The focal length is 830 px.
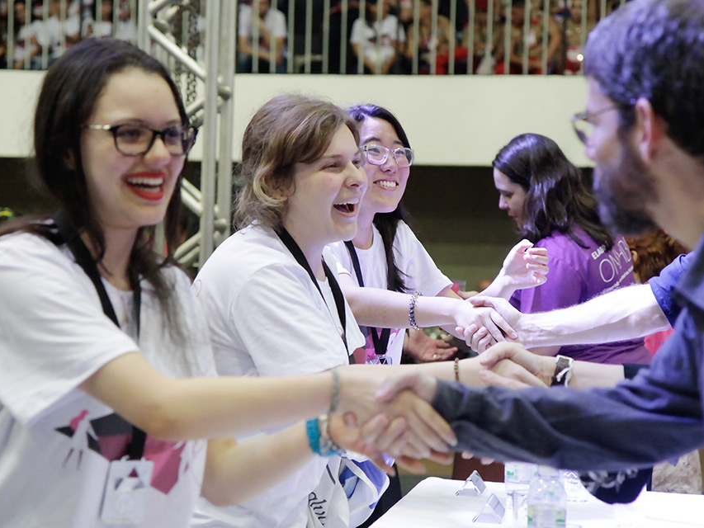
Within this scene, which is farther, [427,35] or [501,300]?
[427,35]

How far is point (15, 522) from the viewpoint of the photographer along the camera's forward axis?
1332 mm

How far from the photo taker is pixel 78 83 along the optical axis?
1.45 m

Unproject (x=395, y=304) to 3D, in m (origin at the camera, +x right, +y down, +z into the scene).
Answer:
(0.15, 0.13, 2.79)

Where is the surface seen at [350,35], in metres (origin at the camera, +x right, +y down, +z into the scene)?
(-0.02, -2.17, 7.87)

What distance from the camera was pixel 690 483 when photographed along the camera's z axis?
9.80 feet

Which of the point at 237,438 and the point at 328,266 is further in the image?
the point at 328,266

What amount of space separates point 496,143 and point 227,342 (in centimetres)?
550

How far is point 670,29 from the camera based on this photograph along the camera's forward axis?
1.13 meters

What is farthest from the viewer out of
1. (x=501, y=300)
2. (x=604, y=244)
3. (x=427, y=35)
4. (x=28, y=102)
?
(x=427, y=35)

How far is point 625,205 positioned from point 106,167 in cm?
88

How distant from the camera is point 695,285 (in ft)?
3.67

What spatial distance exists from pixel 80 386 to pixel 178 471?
0.86 ft

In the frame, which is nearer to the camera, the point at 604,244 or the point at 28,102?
the point at 28,102

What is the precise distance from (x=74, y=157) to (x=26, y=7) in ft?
24.2

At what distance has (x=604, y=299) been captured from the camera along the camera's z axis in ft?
8.71

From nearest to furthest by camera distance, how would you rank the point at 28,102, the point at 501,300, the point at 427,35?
the point at 28,102 < the point at 501,300 < the point at 427,35

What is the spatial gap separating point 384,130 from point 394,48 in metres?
4.78

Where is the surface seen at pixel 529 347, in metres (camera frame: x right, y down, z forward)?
(0.59, 0.28, 2.78)

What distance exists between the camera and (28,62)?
796cm

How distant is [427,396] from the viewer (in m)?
1.48

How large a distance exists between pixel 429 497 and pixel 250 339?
0.83 meters

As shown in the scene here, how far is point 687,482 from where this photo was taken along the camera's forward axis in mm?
2983
